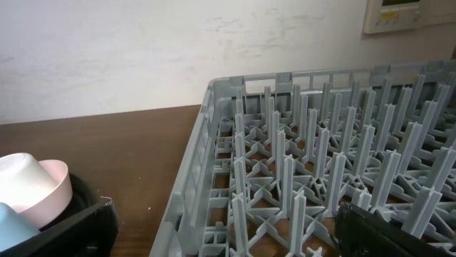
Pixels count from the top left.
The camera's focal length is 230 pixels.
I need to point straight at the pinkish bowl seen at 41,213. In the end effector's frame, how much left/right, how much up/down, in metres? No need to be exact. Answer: Move 0.23 metres left and 0.15 metres down.
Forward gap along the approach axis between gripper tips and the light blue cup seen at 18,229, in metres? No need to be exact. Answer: That'd be 0.09 metres.
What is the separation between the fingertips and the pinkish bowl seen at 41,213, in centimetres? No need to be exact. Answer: About 31 centimetres straight-line.
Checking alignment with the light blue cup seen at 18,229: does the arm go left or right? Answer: Left, no doubt.
